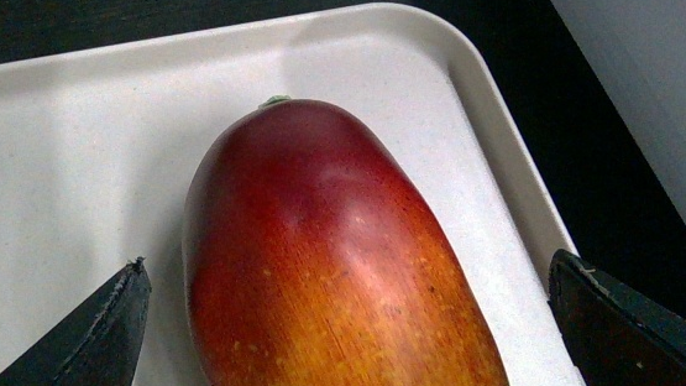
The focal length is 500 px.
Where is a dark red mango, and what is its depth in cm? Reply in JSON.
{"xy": [340, 281], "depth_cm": 8.9}
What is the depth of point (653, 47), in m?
0.140
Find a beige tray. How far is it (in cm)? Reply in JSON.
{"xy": [43, 157], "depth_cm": 15.9}
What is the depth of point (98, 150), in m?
0.162
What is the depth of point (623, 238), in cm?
15.8
